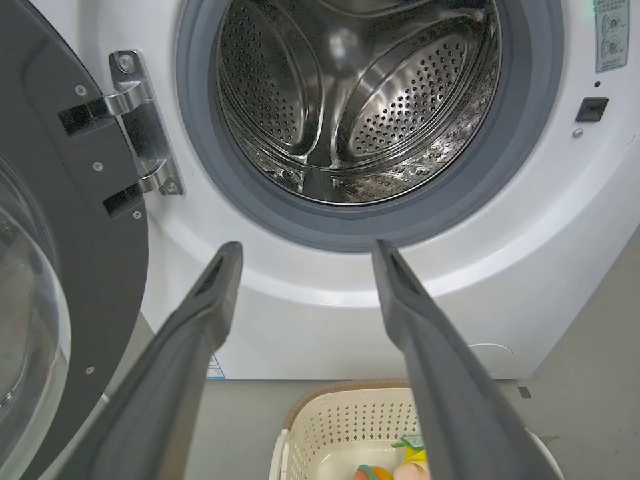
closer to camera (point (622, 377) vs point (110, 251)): point (110, 251)
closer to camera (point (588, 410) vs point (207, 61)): point (207, 61)
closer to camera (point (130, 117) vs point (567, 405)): point (130, 117)
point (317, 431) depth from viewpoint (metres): 0.47
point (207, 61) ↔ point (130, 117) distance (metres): 0.09
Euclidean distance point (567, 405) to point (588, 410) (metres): 0.03
